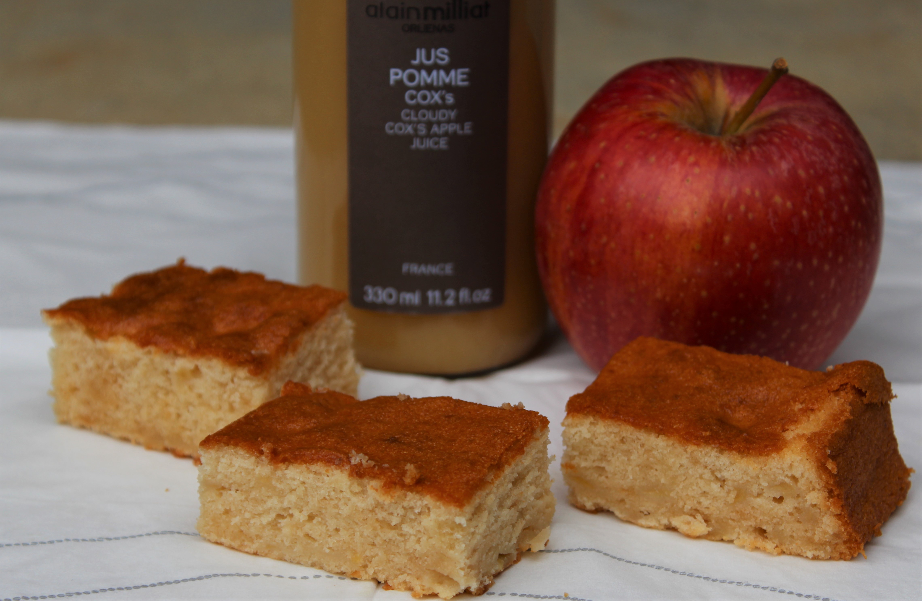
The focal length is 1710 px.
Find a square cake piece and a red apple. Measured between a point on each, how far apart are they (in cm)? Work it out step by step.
Square cake piece: at (736, 449), depth: about 32.3 cm
Red apple: at (710, 217), depth: about 36.9 cm
Gap across the image: about 4.6 cm
Depth gap = 36.9 - 32.3 = 4.6 cm
Distance = sqrt(gap across the image^2 + depth gap^2) = sqrt(4.6^2 + 4.6^2) = 6.5 cm
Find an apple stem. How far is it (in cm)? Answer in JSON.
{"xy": [757, 96], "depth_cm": 38.2}
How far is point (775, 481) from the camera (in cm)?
32.3
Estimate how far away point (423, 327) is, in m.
0.41
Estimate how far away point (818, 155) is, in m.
0.38
